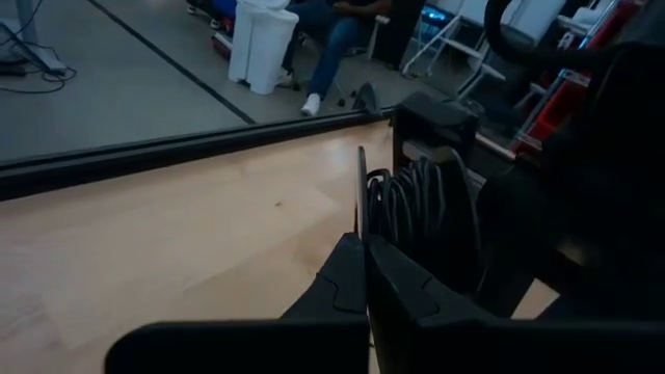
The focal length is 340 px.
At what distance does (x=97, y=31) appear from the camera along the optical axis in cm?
256.7

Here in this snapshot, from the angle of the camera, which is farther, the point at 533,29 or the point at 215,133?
the point at 533,29

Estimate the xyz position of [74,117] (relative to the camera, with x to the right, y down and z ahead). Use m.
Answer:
(-1.271, -0.351, 1.623)

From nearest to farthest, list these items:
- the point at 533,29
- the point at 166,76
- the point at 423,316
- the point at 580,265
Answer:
the point at 423,316 < the point at 580,265 < the point at 166,76 < the point at 533,29

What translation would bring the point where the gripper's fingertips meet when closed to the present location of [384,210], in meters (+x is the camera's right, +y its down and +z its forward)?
(0.009, -0.011, 0.016)

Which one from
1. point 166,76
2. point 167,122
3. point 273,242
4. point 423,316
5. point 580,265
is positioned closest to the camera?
point 423,316

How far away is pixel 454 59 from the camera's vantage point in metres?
4.763

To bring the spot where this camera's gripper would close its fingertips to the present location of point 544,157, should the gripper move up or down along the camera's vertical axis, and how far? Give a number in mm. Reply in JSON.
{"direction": "up", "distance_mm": 32}

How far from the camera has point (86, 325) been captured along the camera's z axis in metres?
0.184

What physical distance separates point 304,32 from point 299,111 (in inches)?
28.43

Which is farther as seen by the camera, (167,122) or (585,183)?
(167,122)

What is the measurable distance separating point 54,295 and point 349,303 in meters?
0.212

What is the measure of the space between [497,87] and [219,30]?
2.592 meters

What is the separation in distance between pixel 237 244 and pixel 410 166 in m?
0.177

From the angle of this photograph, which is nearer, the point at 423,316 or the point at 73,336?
the point at 423,316

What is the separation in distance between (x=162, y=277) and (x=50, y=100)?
79.77 inches

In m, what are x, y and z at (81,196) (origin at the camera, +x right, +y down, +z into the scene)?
(-0.194, 0.005, 0.255)

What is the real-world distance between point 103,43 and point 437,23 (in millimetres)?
3918

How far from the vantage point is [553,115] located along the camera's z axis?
1601 millimetres

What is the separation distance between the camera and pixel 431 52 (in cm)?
473.6

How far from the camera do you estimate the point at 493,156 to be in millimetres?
596

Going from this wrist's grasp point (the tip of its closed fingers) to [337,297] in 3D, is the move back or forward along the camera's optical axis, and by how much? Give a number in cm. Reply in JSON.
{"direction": "back", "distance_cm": 4.5}

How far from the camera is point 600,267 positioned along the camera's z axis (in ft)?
0.371

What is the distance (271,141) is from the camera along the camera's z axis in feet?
1.345

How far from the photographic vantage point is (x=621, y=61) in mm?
100

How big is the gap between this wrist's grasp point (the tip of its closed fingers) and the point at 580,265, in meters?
0.077

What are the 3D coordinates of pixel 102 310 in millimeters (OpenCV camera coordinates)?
(-135, 70, 193)
